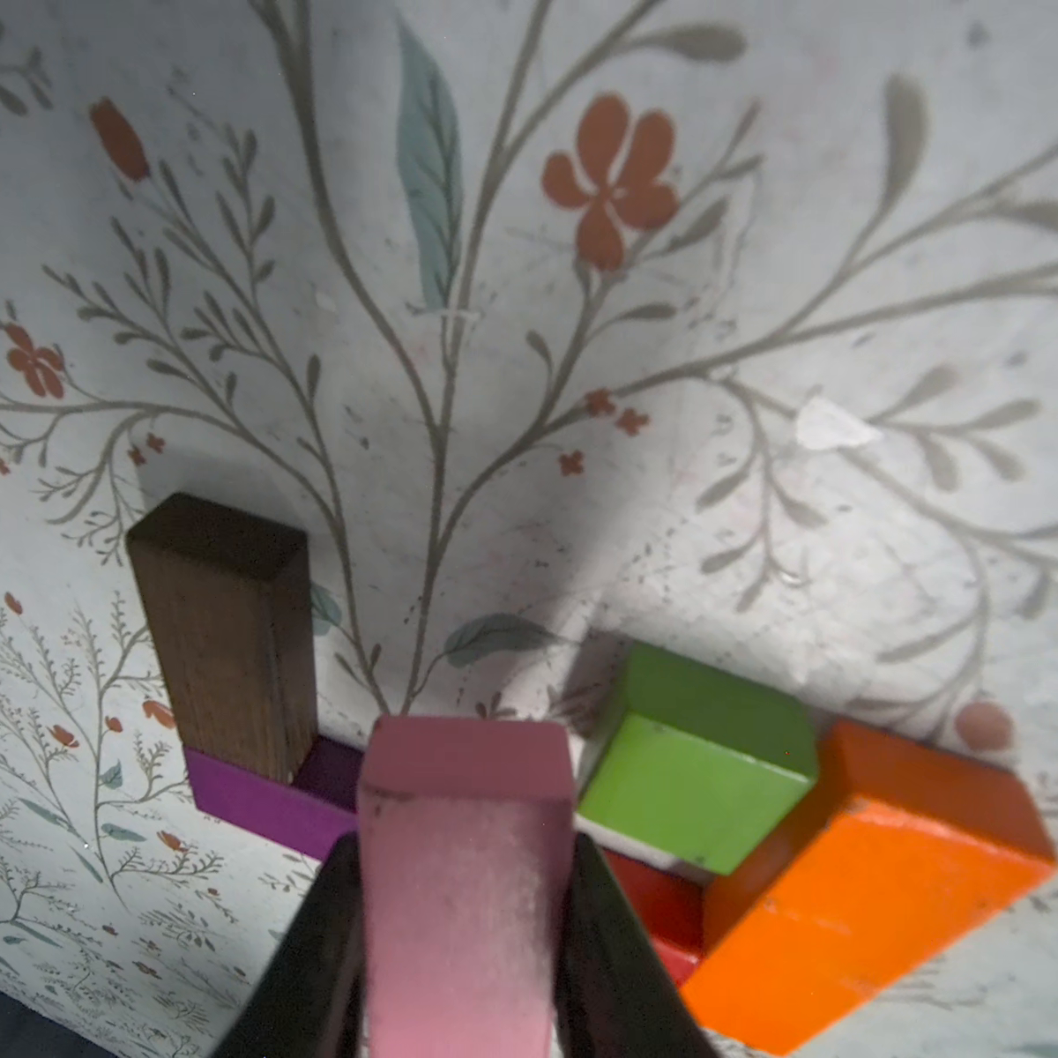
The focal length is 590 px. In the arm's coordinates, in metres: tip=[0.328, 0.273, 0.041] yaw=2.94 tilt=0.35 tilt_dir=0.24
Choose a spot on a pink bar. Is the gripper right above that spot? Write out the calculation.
Pink bar: pixel (465, 869)
Spot straight below the gripper: (479, 856)
Gap right in the picture ≈ 0.002 m
Gap up in the picture ≈ 0.017 m, ignoring height (the point only appears below the landing spot because of the viewpoint)
Picture right, in the arm's axes = (cos(yaw), sin(yaw)) = (cos(2.94), sin(2.94)) = (-0.980, 0.200)
Picture up, in the arm's axes = (-sin(yaw), cos(yaw)) = (-0.200, -0.980)
Move = gap right × picture right + gap up × picture up = 0.002 × (-0.980, 0.200) + 0.017 × (-0.200, -0.980) = (-0.005, -0.016) m
Target = tip + move = (0.328, 0.273) + (-0.005, -0.016) = (0.323, 0.257) m
Distance to move = √((-0.005)² + (-0.016)²) = 0.017 m
Lined up (within 0.02 m)? 0.017 < 0.02, so yes
